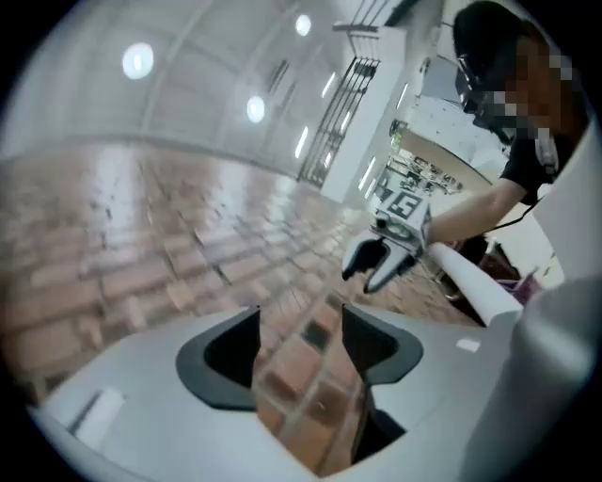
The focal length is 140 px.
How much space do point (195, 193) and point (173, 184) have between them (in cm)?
12.6

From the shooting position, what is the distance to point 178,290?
6.82 inches

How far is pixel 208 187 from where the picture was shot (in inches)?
24.72

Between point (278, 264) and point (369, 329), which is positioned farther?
point (278, 264)

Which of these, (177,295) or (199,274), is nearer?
(177,295)

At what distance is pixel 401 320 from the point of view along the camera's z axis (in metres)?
0.072

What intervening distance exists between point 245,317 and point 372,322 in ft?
0.279

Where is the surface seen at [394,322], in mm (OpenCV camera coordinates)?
(58, 52, 71)

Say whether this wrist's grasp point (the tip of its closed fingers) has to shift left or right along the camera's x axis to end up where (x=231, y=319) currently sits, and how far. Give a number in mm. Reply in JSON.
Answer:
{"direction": "left", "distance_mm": 54}

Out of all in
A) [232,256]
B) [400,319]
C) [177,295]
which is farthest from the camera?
[232,256]

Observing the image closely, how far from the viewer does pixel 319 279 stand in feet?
1.211

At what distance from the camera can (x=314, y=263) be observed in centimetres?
43.6

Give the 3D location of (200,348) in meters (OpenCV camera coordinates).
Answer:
(-0.045, 0.049, 0.046)

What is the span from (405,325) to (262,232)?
1.496 feet

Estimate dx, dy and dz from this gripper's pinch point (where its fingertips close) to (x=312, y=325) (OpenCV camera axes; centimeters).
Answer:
(1.1, 9.9, 11.7)

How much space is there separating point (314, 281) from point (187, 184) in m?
0.730

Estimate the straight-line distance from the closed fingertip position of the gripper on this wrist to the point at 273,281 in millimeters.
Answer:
198

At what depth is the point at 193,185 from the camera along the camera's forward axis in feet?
1.842

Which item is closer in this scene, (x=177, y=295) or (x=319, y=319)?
(x=177, y=295)

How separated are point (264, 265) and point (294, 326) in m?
0.156

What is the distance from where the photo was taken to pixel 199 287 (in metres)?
0.198

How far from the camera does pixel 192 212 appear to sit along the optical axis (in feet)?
1.240

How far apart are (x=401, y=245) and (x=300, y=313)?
21.5 cm

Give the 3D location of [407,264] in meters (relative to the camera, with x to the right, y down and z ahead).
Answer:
(0.189, 0.045, 0.218)

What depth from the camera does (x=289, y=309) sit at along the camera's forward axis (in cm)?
24.2

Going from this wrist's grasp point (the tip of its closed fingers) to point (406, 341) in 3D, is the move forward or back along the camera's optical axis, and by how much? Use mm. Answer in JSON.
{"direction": "back", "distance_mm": 60}

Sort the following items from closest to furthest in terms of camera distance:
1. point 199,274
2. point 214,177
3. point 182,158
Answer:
point 199,274
point 214,177
point 182,158
